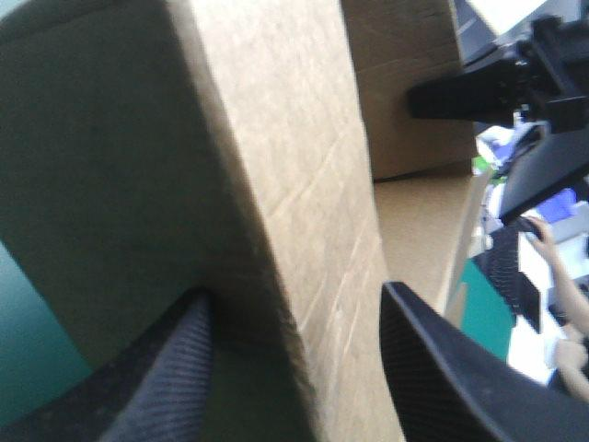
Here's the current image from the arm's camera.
> How far from the camera would you say the surface at <176, 310> is, in cm? Just the number.
10.2
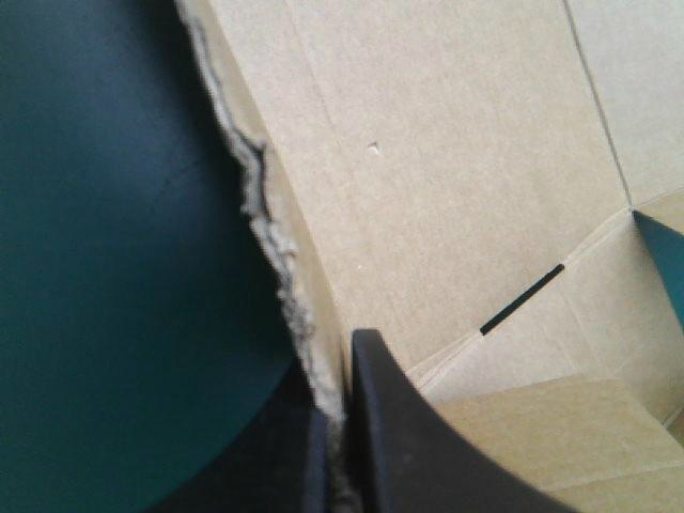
> How far from the camera would you say the surface at <377, 438> is, in cm? Just the number.
7.5
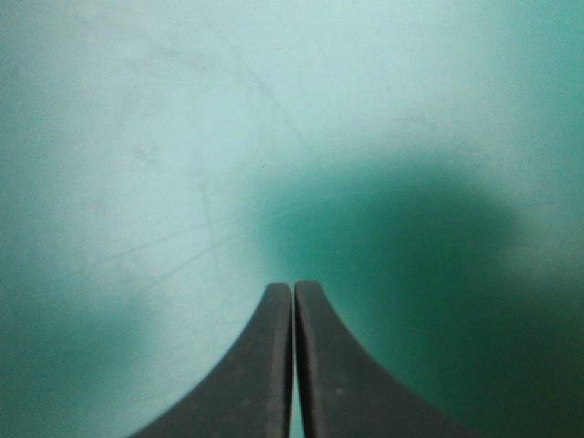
> How far from the camera would you say the surface at <485, 97> is, in cm? Just the number.
38.5
